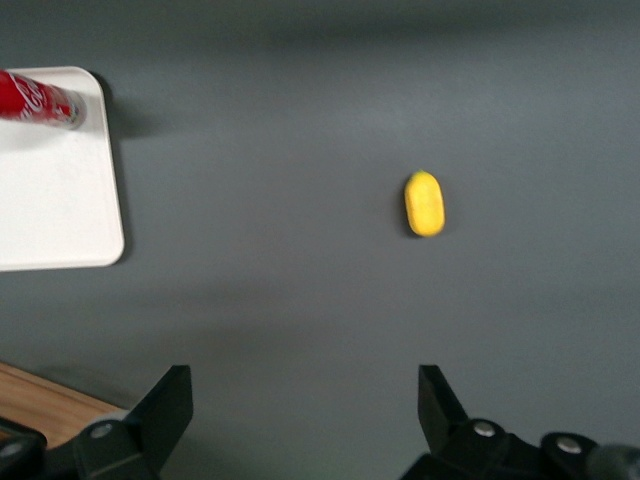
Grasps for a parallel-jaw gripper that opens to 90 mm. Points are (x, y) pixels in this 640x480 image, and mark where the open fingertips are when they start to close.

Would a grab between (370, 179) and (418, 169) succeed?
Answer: No

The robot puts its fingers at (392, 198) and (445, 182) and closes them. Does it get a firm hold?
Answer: Yes

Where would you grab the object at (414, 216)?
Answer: [[396, 208], [444, 198]]

